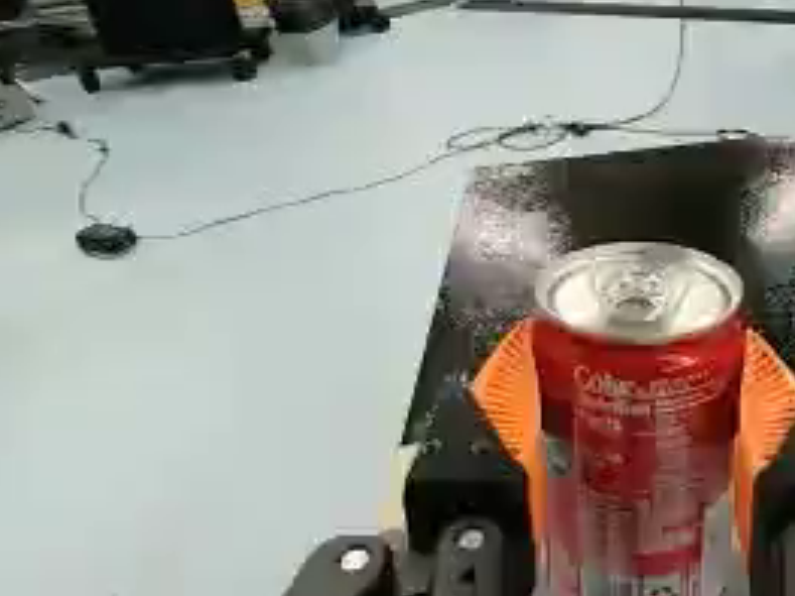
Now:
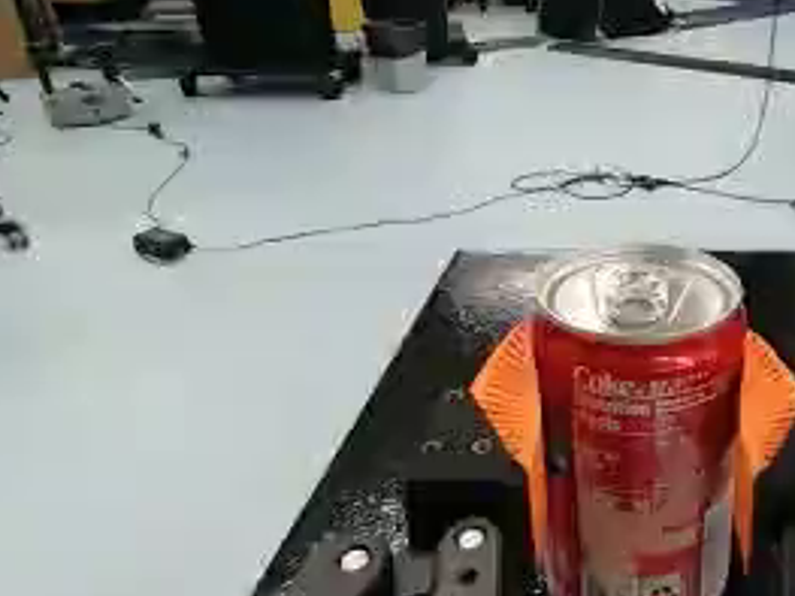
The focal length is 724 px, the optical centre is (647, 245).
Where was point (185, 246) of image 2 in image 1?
[130, 238]
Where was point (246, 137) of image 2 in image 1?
[162, 126]
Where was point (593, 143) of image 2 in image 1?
[520, 96]
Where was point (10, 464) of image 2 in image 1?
[12, 455]
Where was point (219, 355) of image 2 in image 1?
[193, 334]
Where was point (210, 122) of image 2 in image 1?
[120, 115]
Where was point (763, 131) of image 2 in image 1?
[683, 68]
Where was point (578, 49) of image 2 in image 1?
[489, 5]
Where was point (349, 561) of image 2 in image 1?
on the gripper
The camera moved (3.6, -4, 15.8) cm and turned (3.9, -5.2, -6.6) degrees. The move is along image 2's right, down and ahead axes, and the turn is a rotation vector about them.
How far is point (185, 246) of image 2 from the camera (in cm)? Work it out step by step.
In image 1: (130, 238)
Lens distortion: small
With the camera's turn undone = (130, 238) rotated by (-3.9, 5.2, 6.6) degrees = (225, 234)
Parallax in x = 225 - 185 = 40 px
Pixels from centre = 225 - 647 = -422 px
Depth = (focal length * move right - pixels from centre * move ahead) / parallax = (724 * 3.6 - (-422) * 15.8) / 40 = (2606.4 - (-6667.6)) / 40 = 9274 / 40 = 231.8 cm
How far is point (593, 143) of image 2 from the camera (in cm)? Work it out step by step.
In image 1: (520, 96)
Lens distortion: small
With the camera's turn undone = (520, 96) rotated by (-3.9, 5.2, 6.6) degrees = (603, 138)
Parallax in x = 603 - 593 = 10 px
Pixels from centre = 603 - 647 = -44 px
Depth = (focal length * move right - pixels from centre * move ahead) / parallax = (724 * 3.6 - (-44) * 15.8) / 10 = (2606.4 - (-695.2)) / 10 = 3301.6 / 10 = 330.2 cm
